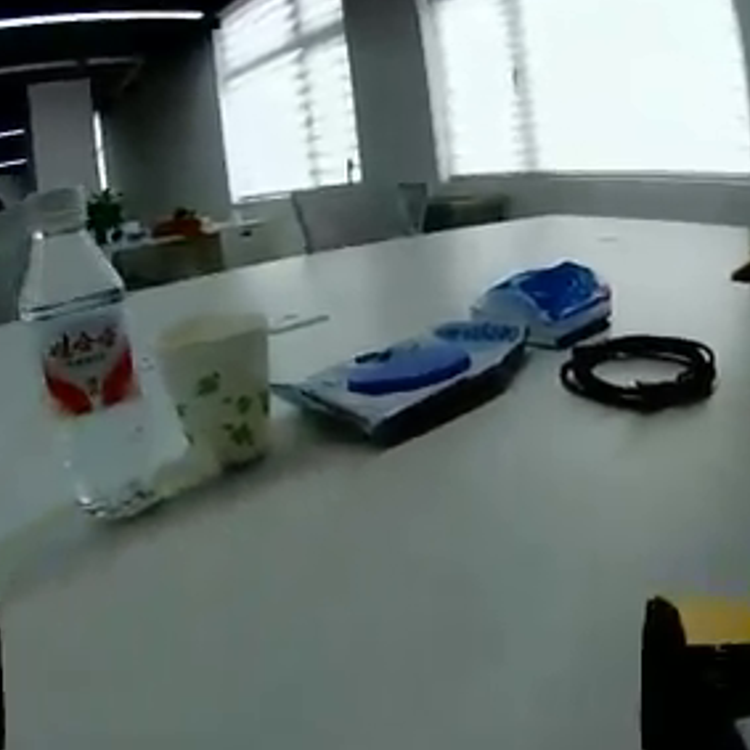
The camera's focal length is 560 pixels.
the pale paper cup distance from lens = 306 mm.
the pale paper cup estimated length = 88 mm.
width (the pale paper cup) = 58 mm.
